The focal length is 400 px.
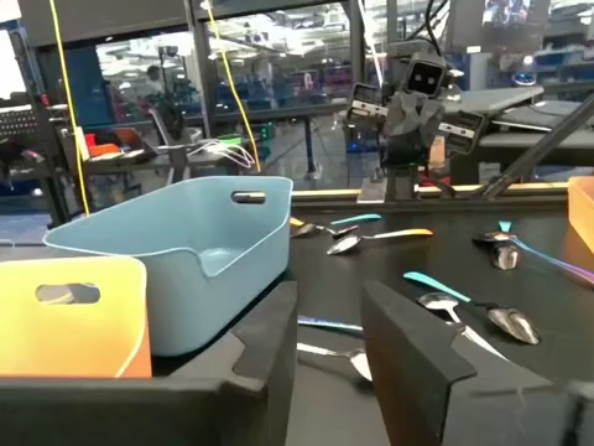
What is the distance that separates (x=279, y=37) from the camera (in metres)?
3.56

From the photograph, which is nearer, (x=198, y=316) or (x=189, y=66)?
(x=198, y=316)

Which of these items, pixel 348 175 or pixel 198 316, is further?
pixel 348 175

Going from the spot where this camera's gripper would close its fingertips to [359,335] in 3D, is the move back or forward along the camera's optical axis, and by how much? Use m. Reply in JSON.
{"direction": "forward", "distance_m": 0.293}

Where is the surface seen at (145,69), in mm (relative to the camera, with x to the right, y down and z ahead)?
(-1383, -1394, 3627)

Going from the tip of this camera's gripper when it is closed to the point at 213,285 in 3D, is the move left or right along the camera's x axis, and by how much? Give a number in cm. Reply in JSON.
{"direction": "left", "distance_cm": 8.9}

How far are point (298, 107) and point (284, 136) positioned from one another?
1.002 ft

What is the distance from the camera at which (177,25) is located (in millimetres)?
3494

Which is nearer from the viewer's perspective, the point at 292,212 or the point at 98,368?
the point at 98,368

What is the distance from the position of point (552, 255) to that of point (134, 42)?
3902 millimetres

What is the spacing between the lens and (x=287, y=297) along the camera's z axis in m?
0.09

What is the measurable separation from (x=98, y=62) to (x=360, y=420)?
4148 mm

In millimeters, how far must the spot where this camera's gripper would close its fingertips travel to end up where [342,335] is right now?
312

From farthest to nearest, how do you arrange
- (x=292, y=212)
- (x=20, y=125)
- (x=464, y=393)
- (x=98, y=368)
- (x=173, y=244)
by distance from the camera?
(x=20, y=125)
(x=292, y=212)
(x=173, y=244)
(x=98, y=368)
(x=464, y=393)

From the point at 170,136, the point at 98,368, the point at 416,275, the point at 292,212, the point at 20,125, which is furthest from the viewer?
the point at 170,136

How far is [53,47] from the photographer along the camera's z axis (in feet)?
11.60

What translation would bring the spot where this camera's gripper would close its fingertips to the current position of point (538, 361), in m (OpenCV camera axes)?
(0.200, 0.099, 0.234)

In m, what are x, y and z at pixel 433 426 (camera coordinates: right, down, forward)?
(0.022, 0.032, 0.064)

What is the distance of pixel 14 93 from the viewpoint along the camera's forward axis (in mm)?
2135

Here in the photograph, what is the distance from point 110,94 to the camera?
3716 millimetres

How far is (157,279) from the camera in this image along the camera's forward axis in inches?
13.72

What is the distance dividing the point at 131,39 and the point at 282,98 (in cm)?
144.3

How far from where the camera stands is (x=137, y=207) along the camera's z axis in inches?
21.26

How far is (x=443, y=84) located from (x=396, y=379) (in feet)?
1.81

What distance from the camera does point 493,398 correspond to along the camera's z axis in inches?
1.93

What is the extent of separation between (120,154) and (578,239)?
237.8 cm

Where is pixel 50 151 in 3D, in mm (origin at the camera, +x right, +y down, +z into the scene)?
(-1415, -408, 2260)
